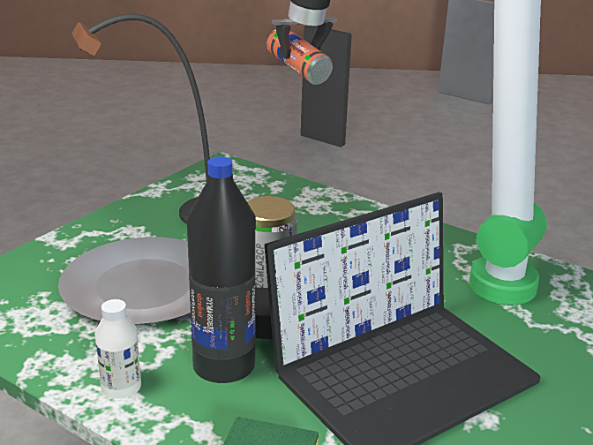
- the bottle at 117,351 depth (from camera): 102.4 centimetres
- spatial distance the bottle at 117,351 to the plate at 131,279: 29.9 centimetres
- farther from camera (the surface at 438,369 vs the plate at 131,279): the plate at 131,279
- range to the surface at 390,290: 117.5 centimetres
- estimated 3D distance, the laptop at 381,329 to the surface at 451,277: 22.3 centimetres
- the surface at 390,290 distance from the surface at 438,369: 13.8 centimetres
